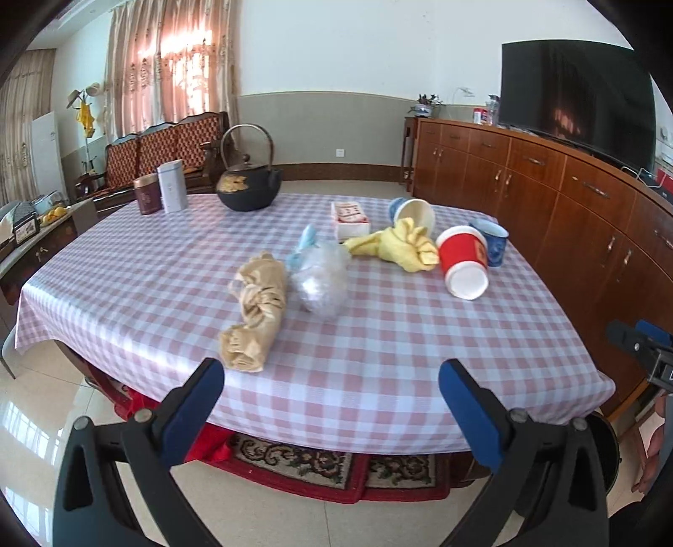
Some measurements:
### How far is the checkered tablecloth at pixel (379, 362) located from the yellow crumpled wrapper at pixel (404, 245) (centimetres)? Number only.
16.4

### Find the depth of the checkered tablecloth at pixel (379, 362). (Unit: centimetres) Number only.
21.6

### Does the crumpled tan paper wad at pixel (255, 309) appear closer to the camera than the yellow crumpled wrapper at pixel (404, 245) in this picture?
yep

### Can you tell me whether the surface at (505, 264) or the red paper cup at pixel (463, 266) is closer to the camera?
red paper cup at pixel (463, 266)

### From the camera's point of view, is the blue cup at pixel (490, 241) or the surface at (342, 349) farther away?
blue cup at pixel (490, 241)

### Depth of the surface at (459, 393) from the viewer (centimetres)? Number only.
8.3

